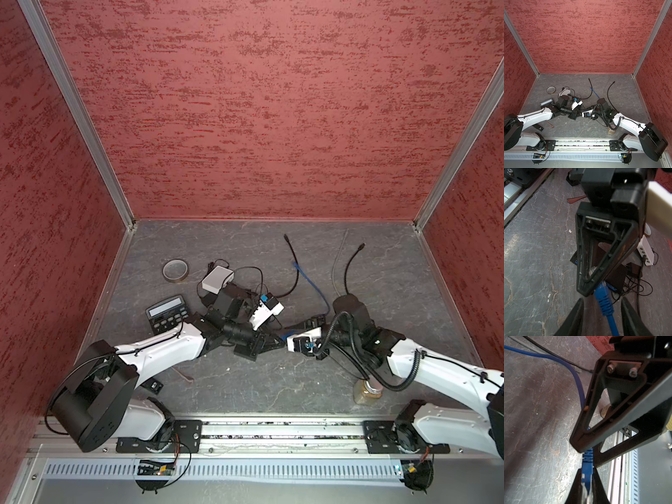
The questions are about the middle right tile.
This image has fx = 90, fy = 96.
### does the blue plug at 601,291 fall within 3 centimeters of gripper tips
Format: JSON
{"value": true}

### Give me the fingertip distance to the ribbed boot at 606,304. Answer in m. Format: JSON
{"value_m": 0.009}

